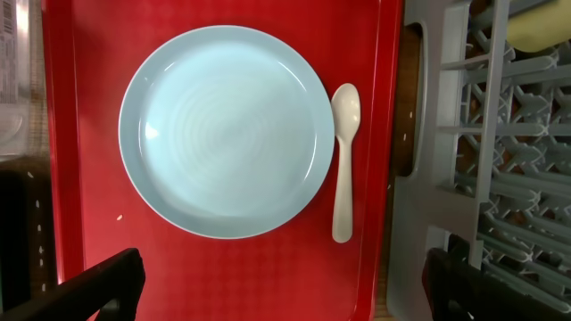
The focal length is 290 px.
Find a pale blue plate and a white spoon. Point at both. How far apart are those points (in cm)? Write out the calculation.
Pale blue plate: pixel (227, 129), depth ≈ 26.8 cm
White spoon: pixel (343, 160), depth ≈ 28.5 cm
Difference in the image plane ≈ 11.5 cm
Depth difference = 28.5 - 26.8 = 1.7 cm
Distance = √(difference in the image plane² + depth difference²) = √(11.5² + 1.7²) = 11.6 cm
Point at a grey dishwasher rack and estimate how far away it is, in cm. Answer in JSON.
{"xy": [417, 186], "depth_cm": 27.6}
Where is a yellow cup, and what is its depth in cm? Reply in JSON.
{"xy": [540, 26], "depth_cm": 24.7}
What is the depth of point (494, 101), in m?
0.205
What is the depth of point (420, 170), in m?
0.274
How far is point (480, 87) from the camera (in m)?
0.302
